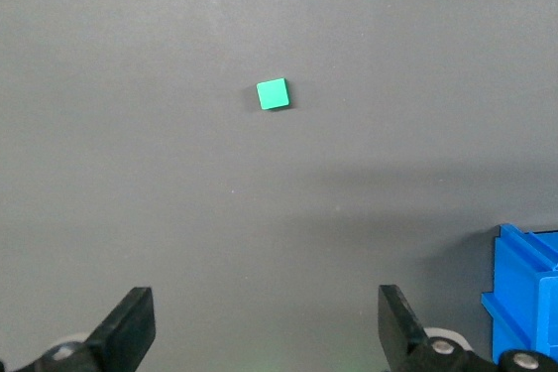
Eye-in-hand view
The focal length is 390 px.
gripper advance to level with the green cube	35.6 centimeters.
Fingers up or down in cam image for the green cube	Up.
